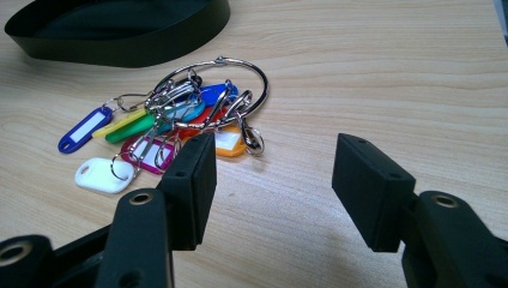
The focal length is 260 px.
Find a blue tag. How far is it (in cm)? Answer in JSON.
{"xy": [78, 136], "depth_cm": 19.7}
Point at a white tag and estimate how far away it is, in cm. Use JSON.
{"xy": [94, 177], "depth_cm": 16.8}
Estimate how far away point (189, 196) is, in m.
0.071
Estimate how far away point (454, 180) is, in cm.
12.7
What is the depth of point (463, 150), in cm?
13.5
